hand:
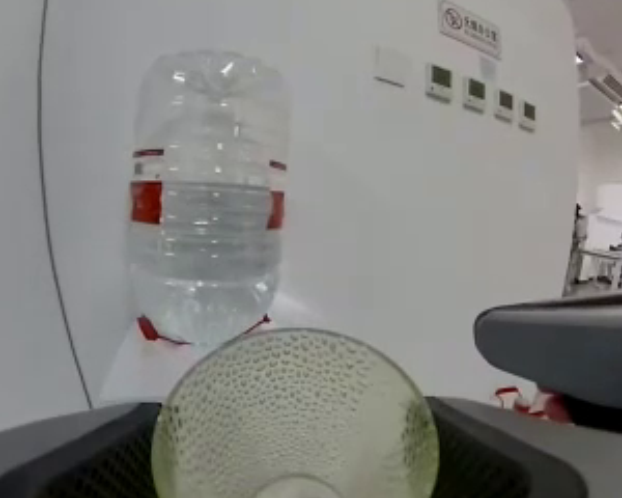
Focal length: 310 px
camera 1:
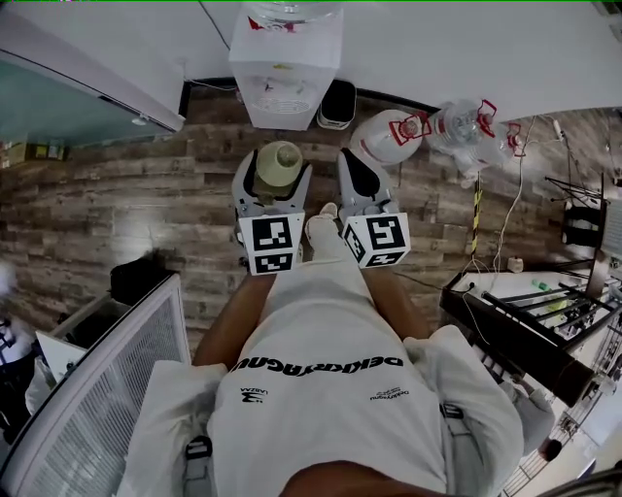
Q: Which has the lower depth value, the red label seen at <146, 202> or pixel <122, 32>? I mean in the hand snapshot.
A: red label seen at <146, 202>
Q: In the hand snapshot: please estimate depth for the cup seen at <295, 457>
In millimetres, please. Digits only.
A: 99
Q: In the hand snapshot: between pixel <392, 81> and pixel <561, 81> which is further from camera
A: pixel <561, 81>
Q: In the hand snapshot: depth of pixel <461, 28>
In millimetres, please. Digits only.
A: 768
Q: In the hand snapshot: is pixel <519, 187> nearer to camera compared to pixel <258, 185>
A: Nope
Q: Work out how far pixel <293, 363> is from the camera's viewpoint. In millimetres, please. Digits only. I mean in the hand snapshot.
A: 107
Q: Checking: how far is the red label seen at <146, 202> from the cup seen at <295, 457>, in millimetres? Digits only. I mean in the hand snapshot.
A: 385
